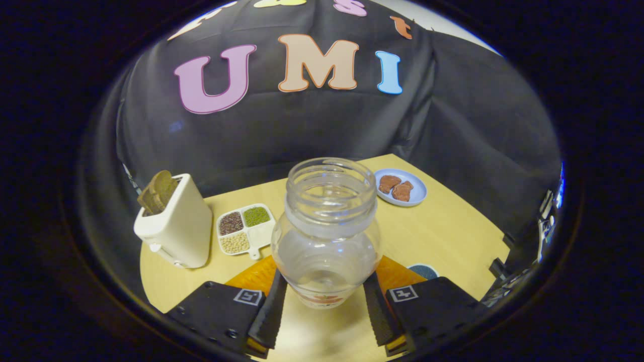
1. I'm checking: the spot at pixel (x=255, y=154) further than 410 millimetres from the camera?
Yes
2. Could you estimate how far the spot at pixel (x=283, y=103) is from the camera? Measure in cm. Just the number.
51.1
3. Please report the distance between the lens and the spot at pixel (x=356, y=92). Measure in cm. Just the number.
59.3
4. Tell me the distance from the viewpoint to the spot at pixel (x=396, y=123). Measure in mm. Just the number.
762
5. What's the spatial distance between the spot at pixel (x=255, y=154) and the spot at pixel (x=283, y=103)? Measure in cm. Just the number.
24.6
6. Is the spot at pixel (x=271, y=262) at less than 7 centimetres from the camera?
No
